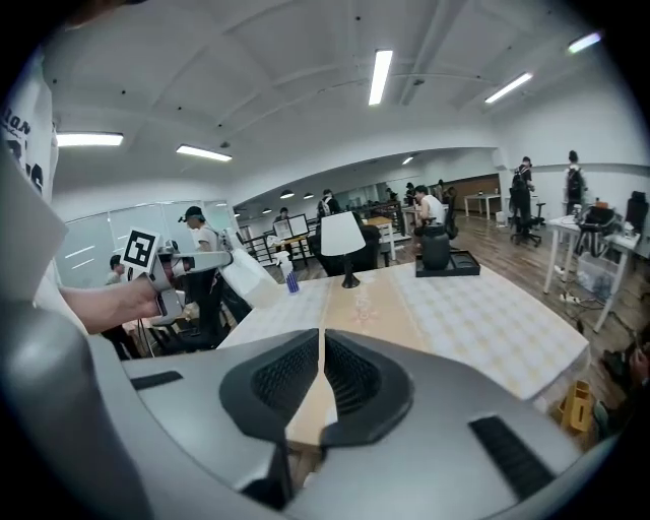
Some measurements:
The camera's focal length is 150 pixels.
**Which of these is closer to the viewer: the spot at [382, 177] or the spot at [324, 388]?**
The spot at [324, 388]

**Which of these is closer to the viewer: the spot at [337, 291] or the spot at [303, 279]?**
The spot at [337, 291]

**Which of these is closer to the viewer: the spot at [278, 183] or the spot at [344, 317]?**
The spot at [344, 317]

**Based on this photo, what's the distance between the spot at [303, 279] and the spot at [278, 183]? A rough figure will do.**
Around 9 feet

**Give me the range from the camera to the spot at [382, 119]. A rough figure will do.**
Around 9 feet

